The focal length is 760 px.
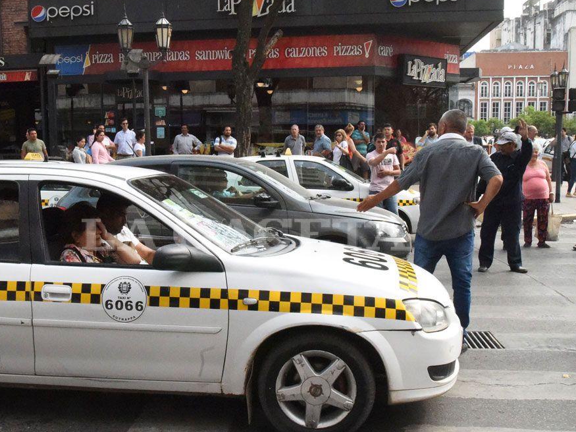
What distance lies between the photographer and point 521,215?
10.8m

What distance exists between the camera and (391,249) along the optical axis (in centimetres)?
848

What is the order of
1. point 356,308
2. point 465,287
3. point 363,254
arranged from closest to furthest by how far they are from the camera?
1. point 356,308
2. point 363,254
3. point 465,287

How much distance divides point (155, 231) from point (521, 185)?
6.83 meters

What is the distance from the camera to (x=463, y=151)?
597 cm

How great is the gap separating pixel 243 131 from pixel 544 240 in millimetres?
7797

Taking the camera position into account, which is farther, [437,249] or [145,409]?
[437,249]

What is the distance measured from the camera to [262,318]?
13.7 feet

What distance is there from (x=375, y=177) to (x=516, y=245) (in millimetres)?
2538

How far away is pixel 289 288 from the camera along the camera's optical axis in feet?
13.7

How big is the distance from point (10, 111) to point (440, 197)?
23.2 m

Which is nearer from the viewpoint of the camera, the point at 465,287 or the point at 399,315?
the point at 399,315

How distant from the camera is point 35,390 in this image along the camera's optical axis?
16.9 feet

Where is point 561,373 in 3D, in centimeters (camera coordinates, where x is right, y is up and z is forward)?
(202, -116, 571)

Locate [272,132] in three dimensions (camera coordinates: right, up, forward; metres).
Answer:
(-0.55, 2.85, 25.98)

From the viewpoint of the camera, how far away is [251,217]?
8477 mm

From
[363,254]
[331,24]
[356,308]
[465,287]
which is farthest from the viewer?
[331,24]

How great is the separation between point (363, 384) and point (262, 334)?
621 mm

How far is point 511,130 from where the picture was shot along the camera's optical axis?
34.5 feet

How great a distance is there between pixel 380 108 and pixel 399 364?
2261 cm

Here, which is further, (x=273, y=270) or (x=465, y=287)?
(x=465, y=287)

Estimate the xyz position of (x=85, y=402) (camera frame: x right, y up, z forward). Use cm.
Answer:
(-133, -123, 492)

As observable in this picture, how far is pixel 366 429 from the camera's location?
14.7 feet
